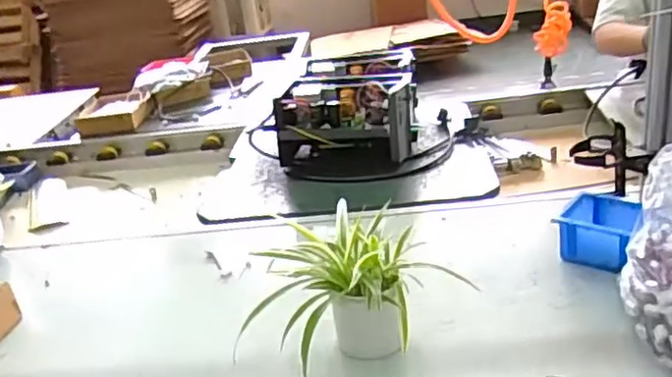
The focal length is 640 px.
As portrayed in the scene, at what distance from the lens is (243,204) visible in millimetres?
1264

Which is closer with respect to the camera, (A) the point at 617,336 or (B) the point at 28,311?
(A) the point at 617,336

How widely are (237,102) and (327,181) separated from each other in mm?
716

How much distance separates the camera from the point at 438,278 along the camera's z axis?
0.922 metres

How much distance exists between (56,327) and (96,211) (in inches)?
25.71

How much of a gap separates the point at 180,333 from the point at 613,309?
589 millimetres

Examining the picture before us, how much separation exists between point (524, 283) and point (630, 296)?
0.585ft

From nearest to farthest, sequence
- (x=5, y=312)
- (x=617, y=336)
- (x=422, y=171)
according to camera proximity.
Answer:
(x=617, y=336) → (x=5, y=312) → (x=422, y=171)

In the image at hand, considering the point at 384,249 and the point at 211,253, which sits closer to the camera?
the point at 384,249

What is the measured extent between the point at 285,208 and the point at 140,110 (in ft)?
2.675

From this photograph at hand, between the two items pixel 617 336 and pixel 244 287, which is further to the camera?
pixel 244 287

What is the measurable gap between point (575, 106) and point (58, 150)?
4.651 feet

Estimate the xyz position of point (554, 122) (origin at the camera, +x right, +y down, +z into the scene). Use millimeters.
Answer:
(556, -169, 1624)

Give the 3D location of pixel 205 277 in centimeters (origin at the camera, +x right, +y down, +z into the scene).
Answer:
(-21.3, 14.5, 104.5)

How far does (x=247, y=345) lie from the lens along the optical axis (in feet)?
2.620

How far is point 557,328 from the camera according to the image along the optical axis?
2.663 ft

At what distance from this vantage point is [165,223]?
1.485m

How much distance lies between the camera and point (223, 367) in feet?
2.722

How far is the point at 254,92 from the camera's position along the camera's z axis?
2.045 meters

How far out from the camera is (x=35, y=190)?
1698 mm

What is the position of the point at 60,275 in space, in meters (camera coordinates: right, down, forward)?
(-0.480, 0.151, 1.112)

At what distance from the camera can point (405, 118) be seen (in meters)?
1.312

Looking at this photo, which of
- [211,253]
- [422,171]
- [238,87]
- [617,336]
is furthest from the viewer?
[238,87]
